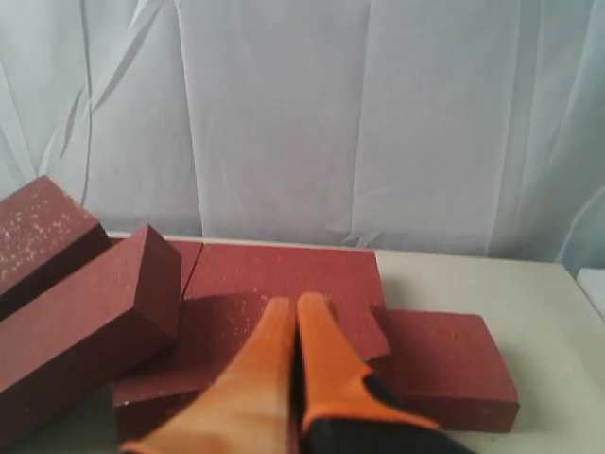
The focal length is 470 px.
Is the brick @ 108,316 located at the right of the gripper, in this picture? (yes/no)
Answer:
No
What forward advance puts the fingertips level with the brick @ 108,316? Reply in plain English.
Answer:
The approach depth from the fingertips to the brick @ 108,316 is about 208 millimetres.
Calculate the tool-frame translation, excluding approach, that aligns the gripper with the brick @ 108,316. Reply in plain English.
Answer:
In the gripper's own frame, pointing the fingers straight at the brick @ 108,316 calls for a shift of 144 millimetres to the left and 132 millimetres down.
